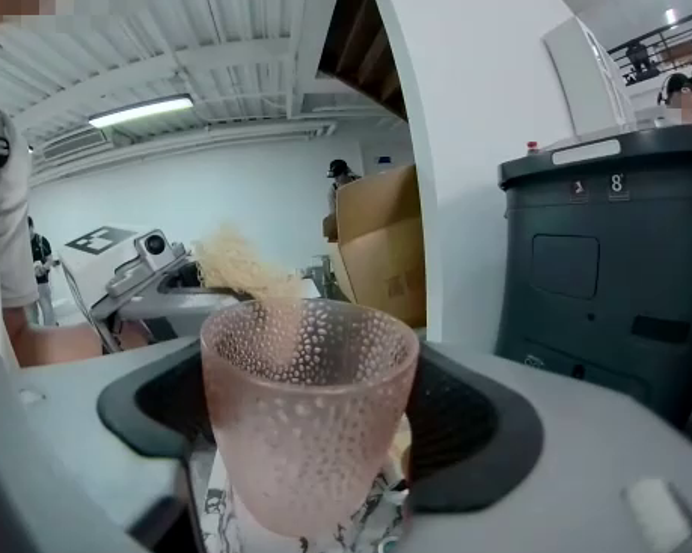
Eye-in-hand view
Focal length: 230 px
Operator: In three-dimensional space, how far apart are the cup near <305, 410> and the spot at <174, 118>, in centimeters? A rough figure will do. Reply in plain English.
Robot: About 374 centimeters.
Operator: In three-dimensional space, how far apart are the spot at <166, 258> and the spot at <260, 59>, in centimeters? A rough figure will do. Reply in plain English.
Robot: About 218 centimeters.
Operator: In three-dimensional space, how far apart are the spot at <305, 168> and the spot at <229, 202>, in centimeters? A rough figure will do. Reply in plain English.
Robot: About 121 centimeters.
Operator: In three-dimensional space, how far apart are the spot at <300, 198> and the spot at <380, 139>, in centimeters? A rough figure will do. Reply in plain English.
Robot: About 164 centimeters.
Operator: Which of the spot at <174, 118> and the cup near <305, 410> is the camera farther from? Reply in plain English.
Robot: The spot at <174, 118> is deeper.
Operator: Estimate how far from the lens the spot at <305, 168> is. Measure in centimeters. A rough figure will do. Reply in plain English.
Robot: It's 299 centimeters away.
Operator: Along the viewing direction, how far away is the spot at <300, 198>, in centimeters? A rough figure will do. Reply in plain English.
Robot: 306 centimeters or so.
